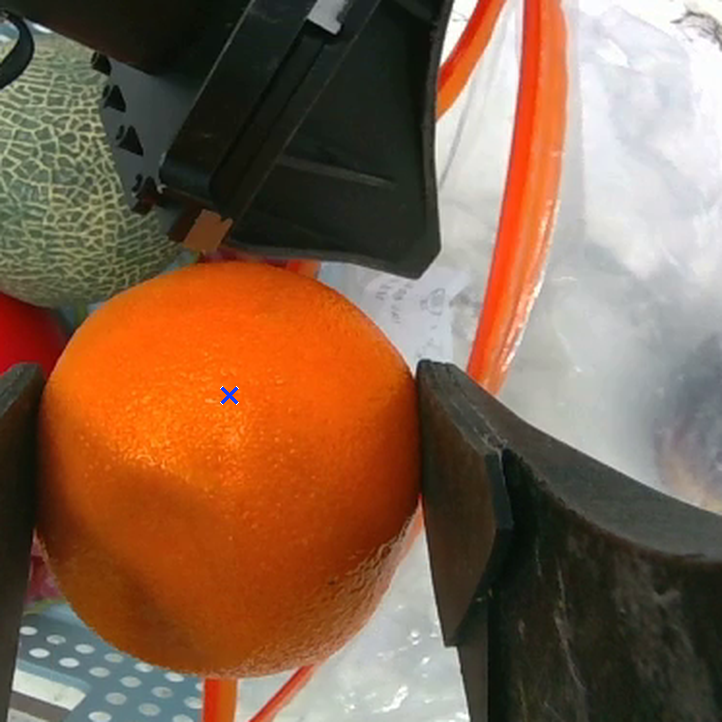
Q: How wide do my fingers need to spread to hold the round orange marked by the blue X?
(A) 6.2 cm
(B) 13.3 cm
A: A
